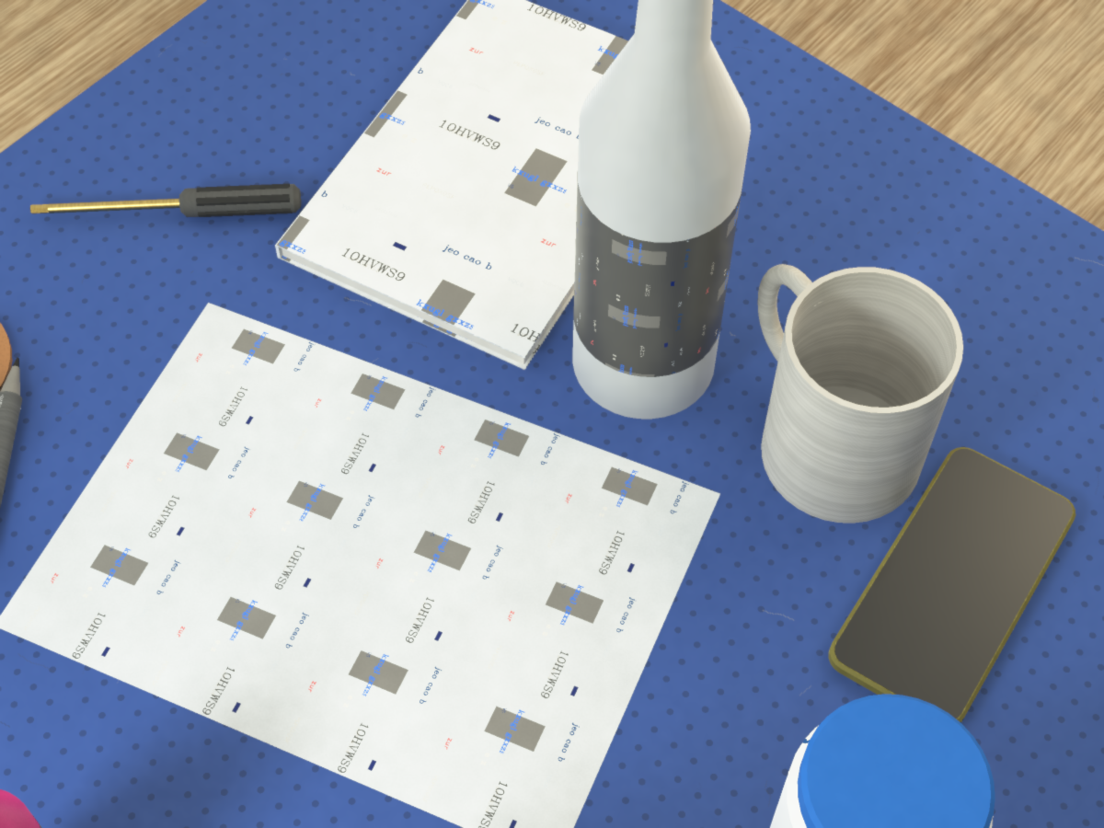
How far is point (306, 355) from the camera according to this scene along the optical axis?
3.040ft

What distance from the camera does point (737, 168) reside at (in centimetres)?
76.2

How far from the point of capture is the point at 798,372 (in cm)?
79.9

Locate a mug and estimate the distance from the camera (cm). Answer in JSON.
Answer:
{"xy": [857, 362], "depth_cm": 89.2}

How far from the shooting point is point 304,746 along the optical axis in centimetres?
81.0

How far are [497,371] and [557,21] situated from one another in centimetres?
24.6

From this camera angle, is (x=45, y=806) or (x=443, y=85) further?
(x=443, y=85)

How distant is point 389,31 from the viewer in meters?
1.052

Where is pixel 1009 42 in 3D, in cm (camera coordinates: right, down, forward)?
(55.2, -44.7, 209.4)

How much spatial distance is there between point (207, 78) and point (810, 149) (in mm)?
358

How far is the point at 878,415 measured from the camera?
78.8 cm

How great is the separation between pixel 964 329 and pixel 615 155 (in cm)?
28.0

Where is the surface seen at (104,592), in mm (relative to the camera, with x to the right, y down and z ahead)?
(-219, 87, 852)

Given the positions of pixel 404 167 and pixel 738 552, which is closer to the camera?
pixel 738 552

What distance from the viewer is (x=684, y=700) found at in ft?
2.702

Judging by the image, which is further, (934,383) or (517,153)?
(517,153)

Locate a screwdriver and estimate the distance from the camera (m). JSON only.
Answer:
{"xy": [201, 201], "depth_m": 0.962}

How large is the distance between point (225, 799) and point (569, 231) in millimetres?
357

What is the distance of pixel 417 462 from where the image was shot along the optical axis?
0.892 m
